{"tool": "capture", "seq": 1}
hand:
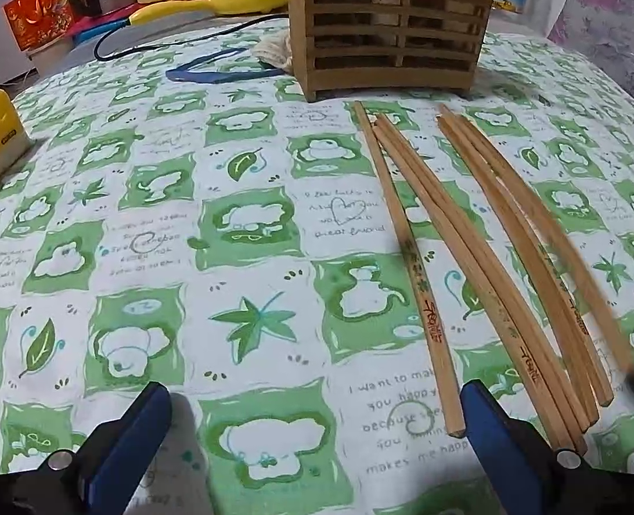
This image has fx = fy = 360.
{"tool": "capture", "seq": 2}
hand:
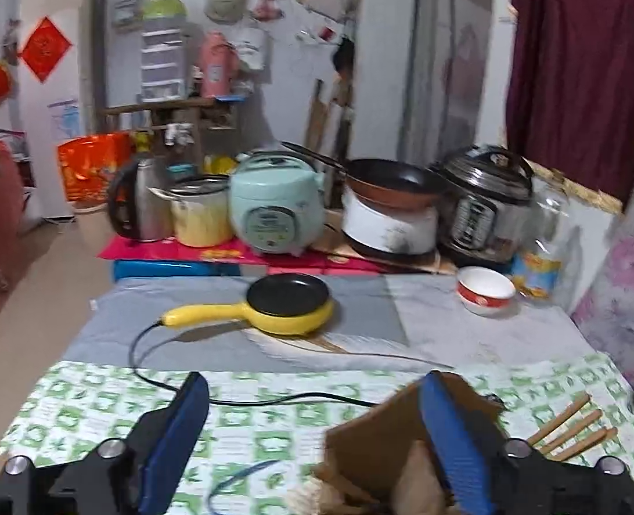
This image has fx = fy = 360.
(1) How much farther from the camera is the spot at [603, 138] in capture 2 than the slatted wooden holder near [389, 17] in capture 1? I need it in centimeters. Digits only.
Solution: 33.1
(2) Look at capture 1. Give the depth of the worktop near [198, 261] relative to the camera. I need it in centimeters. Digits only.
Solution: 14.5
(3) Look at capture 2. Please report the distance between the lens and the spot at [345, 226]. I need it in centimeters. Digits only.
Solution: 85.0
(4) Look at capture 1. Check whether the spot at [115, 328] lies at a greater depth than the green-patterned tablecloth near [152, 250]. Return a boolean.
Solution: False
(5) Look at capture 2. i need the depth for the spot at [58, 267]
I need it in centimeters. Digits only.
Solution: 152.8
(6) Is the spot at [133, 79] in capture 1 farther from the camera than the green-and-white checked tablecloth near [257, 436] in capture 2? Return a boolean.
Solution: False
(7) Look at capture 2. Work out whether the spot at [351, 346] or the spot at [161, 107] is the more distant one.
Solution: spot at [161, 107]
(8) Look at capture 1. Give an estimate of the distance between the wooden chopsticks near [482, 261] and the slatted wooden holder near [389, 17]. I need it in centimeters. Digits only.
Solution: 18.0
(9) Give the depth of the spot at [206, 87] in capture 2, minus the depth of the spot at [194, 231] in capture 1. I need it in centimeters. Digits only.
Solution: 153.6
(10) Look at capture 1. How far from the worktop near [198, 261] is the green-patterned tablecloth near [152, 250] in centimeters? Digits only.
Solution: 2.4
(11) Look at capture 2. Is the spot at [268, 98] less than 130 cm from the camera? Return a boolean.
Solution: False
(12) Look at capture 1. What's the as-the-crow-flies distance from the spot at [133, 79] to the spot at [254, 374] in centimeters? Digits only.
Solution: 31.9
